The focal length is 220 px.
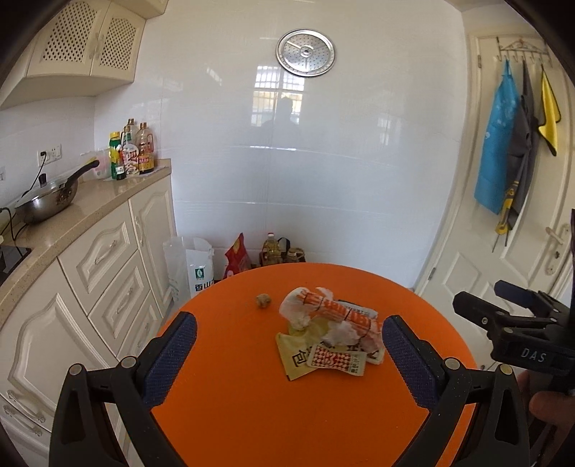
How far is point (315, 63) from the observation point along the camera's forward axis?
0.830 metres

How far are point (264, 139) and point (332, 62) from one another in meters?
0.549

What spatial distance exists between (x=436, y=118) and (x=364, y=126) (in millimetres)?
454

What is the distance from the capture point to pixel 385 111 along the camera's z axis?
0.933 m

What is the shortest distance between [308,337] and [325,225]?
0.989 m

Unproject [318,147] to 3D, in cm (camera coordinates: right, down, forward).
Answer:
(16.3, -49.6, 107.4)

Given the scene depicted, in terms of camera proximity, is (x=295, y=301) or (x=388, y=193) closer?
(x=295, y=301)

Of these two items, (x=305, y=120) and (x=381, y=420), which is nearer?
(x=381, y=420)

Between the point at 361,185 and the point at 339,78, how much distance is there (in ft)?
1.948

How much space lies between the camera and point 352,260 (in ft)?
4.671

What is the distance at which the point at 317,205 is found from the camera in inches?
48.84

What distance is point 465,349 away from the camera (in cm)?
30.4

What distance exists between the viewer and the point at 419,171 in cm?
107.4

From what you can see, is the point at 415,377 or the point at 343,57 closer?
the point at 415,377

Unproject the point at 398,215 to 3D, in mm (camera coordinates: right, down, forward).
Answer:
(673, -171, 1232)

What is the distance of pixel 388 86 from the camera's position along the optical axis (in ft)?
2.811

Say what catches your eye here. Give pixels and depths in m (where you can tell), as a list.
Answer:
- red-checked sachet [336,361]: 0.329 m
- small brown crumpled ball [263,300]: 0.453 m
- round orange table [252,395]: 0.283 m
- yellow sachet [293,357]: 0.342 m
- cream kitchen counter [90,212]
- wok [47,201]

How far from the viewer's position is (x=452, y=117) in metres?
0.867
